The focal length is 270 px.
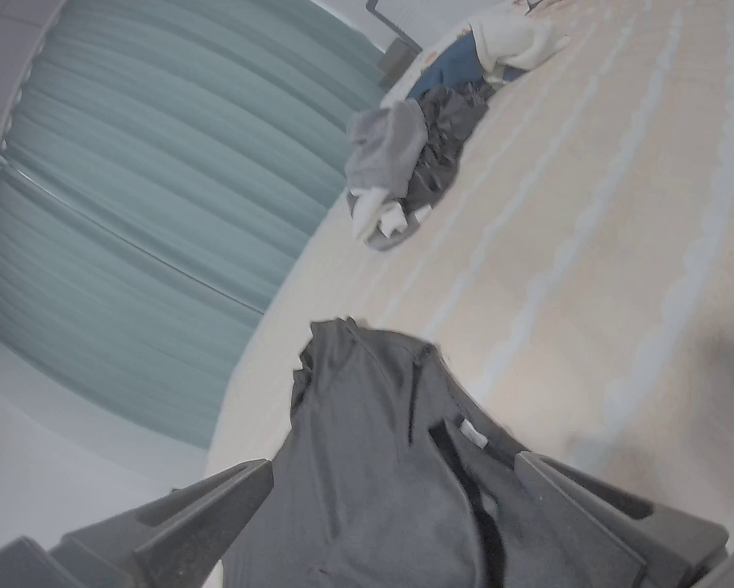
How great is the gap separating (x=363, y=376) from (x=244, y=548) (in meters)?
0.37

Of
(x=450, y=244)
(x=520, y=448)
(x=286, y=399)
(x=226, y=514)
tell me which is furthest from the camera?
(x=286, y=399)

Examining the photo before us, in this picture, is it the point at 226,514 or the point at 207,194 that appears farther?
the point at 207,194

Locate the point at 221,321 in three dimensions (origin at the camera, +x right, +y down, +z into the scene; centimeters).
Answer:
(-97.7, 16.6, 166.9)

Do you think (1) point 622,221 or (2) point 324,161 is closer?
(1) point 622,221

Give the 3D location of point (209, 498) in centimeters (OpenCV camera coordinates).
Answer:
(-4.4, 5.3, 5.4)

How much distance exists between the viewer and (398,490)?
0.505 ft

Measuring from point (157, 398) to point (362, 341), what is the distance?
242.9 cm

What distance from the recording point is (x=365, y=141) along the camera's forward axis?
0.36 meters

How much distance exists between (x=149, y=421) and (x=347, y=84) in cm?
294.9

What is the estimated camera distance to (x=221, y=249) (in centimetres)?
150.0

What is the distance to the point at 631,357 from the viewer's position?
8.8 cm

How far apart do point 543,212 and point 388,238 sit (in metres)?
0.22

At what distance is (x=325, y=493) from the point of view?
0.21m

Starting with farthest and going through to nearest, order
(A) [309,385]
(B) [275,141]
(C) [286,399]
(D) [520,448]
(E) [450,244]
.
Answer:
(B) [275,141]
(C) [286,399]
(A) [309,385]
(E) [450,244]
(D) [520,448]

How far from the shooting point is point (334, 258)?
636mm

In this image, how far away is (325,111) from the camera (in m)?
1.33

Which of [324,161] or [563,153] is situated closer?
[563,153]

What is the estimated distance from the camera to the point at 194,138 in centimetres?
122.4

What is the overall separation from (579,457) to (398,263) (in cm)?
28.7

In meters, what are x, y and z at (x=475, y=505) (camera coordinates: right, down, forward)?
(0.058, 0.112, 0.109)

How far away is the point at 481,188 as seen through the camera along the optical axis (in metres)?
0.27

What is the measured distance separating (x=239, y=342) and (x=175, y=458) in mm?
1414
